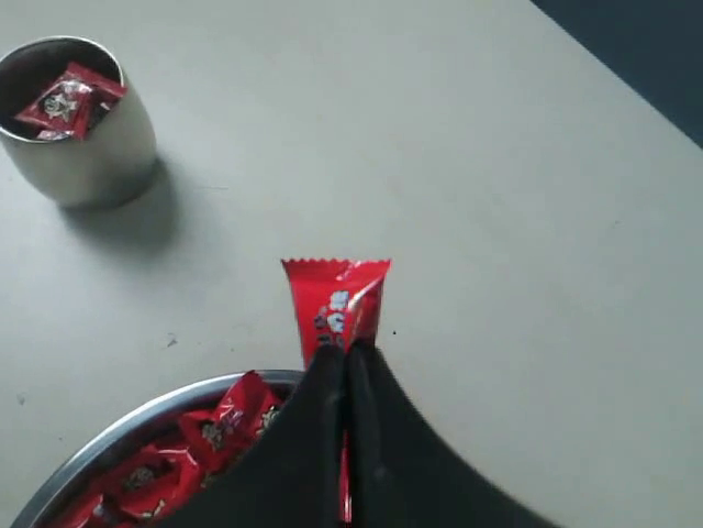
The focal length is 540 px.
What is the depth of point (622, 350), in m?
0.315
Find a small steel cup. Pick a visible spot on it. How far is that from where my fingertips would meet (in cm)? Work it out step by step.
Where the fingertips would meet: at (347, 385), depth ≈ 12.0 cm
Small steel cup: at (99, 171), depth ≈ 28.7 cm
Ahead = object depth - fingertip depth = 28.7 - 12.0 = 16.7 cm
Right of the fingertips ≈ -13.1 cm
Down from the fingertips ≈ -6.9 cm
Distance = √(ahead² + right² + down²) = √(16.7² + (-13.1)² + (-6.9)²) = 22.3 cm
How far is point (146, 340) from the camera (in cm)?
29.8
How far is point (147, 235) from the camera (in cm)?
32.5
